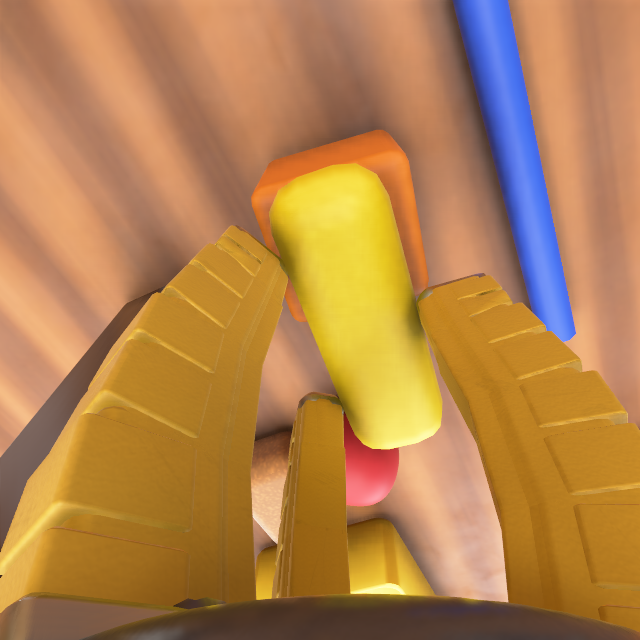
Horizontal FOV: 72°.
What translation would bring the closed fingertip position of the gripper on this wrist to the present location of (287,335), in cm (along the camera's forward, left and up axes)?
(8.3, 2.2, -0.2)

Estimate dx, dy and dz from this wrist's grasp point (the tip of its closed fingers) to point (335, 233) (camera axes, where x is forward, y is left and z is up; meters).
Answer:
(-0.023, 0.002, 0.028)

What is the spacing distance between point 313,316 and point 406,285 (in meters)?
0.028

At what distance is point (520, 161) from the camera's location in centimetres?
16.0

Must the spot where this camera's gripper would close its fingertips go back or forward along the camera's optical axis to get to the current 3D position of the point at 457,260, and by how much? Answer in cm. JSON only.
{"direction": "forward", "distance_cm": 6.1}

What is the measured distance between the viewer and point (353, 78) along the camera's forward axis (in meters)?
0.161

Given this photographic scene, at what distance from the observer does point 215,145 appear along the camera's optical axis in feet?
0.570

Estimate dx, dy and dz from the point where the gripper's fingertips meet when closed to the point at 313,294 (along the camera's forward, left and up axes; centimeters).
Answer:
(-1.3, 0.8, 1.3)

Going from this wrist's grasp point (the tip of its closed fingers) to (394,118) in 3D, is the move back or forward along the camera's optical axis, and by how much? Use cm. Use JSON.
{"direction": "forward", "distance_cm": 3.2}

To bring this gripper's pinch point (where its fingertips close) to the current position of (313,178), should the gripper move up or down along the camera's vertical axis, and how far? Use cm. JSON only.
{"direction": "up", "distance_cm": 4.3}

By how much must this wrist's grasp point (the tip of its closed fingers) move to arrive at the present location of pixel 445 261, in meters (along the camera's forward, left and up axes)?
(0.062, -0.050, 0.032)

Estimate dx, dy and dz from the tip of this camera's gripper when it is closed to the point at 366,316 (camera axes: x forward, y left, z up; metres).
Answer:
(-0.011, -0.007, 0.007)

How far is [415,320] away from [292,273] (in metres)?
0.039

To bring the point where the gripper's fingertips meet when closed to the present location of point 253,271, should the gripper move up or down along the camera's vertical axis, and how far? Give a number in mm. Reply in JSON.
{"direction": "up", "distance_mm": 18}

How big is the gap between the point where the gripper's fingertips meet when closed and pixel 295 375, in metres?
0.100

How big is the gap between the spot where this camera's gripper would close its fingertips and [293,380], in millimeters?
102

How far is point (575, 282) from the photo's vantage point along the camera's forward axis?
0.662 feet

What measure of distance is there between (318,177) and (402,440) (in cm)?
9.0

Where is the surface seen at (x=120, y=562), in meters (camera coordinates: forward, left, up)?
(0.043, 0.019, -0.023)

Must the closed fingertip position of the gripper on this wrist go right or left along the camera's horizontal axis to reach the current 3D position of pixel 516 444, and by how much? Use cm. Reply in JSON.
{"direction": "right", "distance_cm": 2.7}
